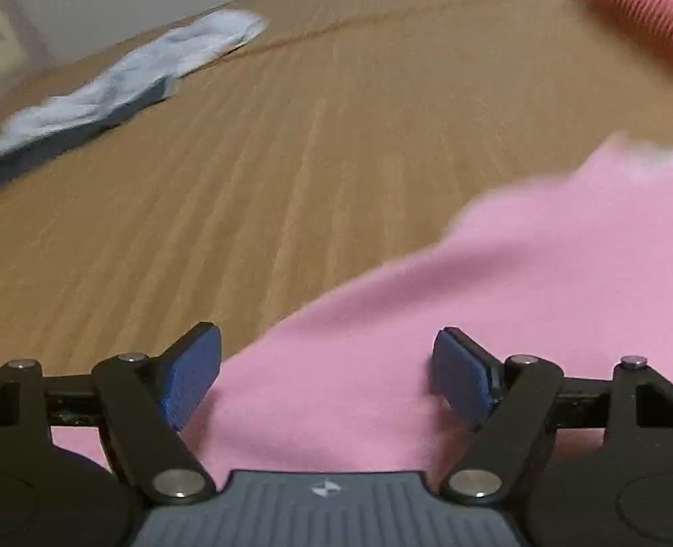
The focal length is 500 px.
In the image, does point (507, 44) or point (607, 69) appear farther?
point (507, 44)

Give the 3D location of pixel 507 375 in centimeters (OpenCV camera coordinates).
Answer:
(3.8, 2.3, 10.5)

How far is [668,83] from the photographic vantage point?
26.3cm

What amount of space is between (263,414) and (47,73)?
171.6cm

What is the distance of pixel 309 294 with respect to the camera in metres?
0.215

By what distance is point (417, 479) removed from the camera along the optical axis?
6.5cm

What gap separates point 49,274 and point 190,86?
1.153ft

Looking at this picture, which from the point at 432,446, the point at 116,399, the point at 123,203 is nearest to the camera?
the point at 116,399

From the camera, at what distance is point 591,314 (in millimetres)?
157

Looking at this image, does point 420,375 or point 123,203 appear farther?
point 123,203

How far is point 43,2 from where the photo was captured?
1.401m

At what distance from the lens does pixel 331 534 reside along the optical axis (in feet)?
0.182

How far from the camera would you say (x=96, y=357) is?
0.223m

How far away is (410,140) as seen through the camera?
0.966ft

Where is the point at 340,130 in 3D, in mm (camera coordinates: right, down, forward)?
(3, -99, 336)

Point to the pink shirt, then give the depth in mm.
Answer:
(631,280), 159 mm

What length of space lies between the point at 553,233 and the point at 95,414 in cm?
17.5

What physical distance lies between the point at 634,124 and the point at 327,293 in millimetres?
199
